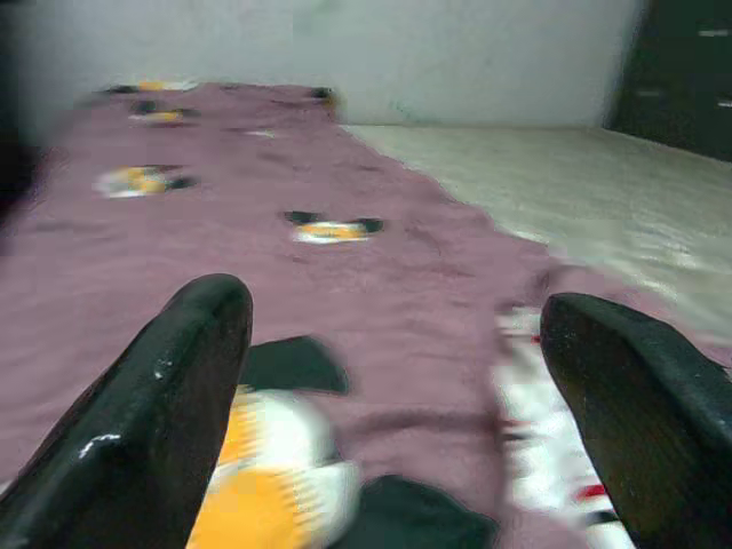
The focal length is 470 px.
What's the camera depth reading for the spot at (223,378)?
1) 3 inches 2) 2 inches 3) 7 inches 4) 1 inch
Answer: 1) 3 inches
Could you estimate how far the spot at (633,317) is from the camera?
1) 5 inches 2) 3 inches
Answer: 2) 3 inches
What's the depth to the spot at (273,133)?
1) 63 inches 2) 25 inches 3) 40 inches 4) 101 inches
Answer: 3) 40 inches
Find the depth of the spot at (496,468).
1) 17 inches 2) 11 inches 3) 42 inches 4) 27 inches
Answer: 2) 11 inches
